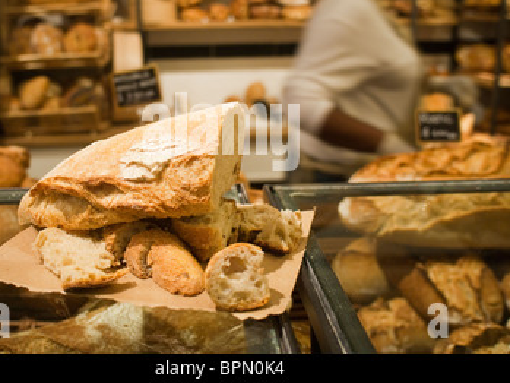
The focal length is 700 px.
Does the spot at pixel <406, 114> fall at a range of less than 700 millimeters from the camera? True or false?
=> false
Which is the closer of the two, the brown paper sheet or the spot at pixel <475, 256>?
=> brown paper sheet
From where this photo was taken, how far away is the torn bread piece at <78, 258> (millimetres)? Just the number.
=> 655
